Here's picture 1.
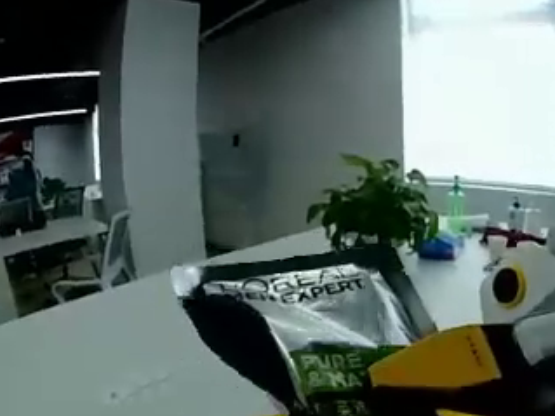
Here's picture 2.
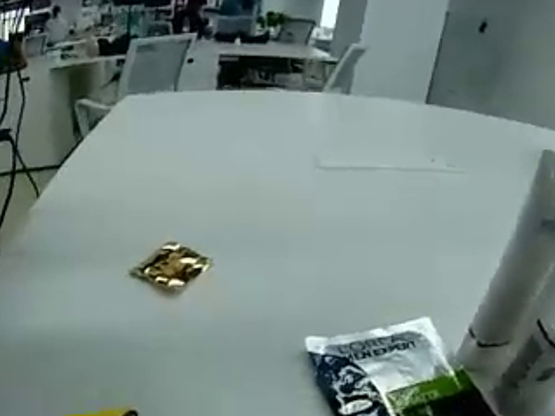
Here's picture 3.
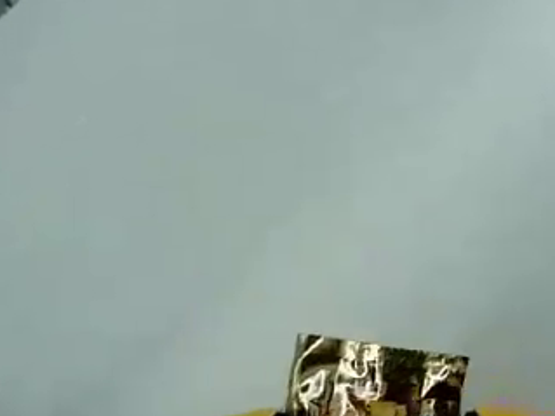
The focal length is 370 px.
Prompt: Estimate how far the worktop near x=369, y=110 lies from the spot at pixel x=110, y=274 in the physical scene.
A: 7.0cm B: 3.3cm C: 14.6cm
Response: C

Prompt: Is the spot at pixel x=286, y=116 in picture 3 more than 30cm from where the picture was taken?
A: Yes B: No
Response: B

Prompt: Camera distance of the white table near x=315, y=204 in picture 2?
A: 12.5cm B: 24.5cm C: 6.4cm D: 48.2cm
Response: D

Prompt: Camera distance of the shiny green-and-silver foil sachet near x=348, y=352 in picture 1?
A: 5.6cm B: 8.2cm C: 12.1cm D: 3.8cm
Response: C

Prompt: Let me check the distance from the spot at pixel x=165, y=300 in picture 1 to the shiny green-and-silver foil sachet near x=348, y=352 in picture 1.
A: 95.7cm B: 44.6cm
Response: A

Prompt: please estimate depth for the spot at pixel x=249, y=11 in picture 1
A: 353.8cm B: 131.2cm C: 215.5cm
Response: A

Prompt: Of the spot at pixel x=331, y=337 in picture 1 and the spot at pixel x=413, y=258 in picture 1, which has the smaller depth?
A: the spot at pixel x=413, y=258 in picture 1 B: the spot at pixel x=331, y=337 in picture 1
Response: B

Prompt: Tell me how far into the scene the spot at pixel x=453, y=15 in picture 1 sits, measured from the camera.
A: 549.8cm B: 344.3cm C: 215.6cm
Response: C

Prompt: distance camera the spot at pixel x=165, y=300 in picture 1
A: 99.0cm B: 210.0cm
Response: A

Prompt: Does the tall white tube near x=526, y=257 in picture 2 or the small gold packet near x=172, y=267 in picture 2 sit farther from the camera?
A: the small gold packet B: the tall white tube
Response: A

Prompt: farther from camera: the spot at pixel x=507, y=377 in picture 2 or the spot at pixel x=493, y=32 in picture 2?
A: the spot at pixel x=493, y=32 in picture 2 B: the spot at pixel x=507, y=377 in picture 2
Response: A

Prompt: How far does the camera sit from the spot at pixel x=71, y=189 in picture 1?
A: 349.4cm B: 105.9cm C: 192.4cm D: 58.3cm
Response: A

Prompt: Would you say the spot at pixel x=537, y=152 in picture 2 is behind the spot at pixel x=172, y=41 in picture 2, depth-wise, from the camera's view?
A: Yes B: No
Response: B

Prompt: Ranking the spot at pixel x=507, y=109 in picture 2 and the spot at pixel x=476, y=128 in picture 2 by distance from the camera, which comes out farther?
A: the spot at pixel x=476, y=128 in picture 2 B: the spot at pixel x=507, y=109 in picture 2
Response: B

